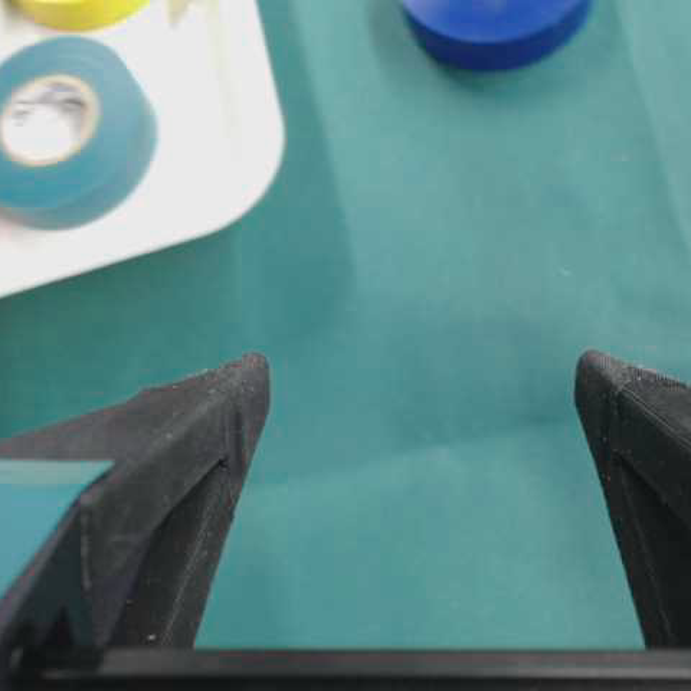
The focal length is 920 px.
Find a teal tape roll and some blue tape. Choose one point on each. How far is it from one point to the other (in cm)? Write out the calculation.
Teal tape roll: pixel (59, 125), depth: about 35.0 cm
Blue tape: pixel (478, 35), depth: about 31.9 cm
Difference in the image plane: about 15.9 cm
Depth difference = 35.0 - 31.9 = 3.1 cm
Distance = sqrt(difference in the image plane^2 + depth difference^2) = sqrt(15.9^2 + 3.1^2) = 16.2 cm
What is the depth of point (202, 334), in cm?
31.9
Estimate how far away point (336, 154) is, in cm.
33.3
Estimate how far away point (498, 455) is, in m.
0.291
